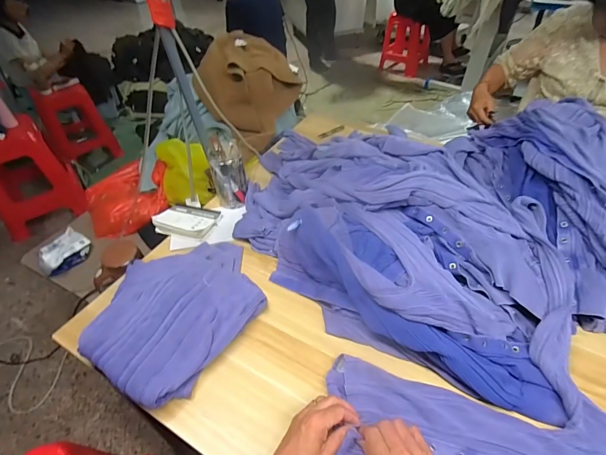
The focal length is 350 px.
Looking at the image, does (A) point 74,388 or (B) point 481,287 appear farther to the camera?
(A) point 74,388

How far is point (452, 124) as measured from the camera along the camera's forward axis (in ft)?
7.429

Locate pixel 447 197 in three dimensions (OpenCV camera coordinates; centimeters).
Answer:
(28.4, -5.9, 69.9)

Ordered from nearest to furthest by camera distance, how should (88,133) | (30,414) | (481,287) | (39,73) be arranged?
(481,287)
(30,414)
(39,73)
(88,133)

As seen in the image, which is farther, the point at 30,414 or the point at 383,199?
the point at 30,414

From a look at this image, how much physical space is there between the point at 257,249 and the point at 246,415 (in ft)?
1.128

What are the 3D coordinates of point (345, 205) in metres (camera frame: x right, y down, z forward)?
(0.091, -0.046, 0.747)

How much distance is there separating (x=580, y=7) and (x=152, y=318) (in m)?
1.351

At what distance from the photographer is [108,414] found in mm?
1240

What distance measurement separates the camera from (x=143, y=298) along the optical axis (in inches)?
25.85

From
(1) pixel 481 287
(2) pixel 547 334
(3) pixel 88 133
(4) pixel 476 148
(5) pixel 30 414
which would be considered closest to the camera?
(2) pixel 547 334

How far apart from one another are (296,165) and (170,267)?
0.387 meters

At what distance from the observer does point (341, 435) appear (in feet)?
1.671

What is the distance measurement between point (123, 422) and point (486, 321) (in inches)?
48.42

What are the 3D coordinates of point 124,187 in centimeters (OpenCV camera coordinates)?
(-57.8, -13.1, 115.2)

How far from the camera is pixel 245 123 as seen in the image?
1120 mm

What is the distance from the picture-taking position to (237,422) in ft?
1.841

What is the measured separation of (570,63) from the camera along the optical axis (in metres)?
1.041

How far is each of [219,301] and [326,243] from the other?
230 millimetres

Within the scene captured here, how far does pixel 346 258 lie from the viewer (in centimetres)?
63.0

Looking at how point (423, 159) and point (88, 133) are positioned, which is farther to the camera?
point (88, 133)

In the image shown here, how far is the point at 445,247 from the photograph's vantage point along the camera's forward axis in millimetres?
689

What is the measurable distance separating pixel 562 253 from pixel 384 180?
0.349 metres
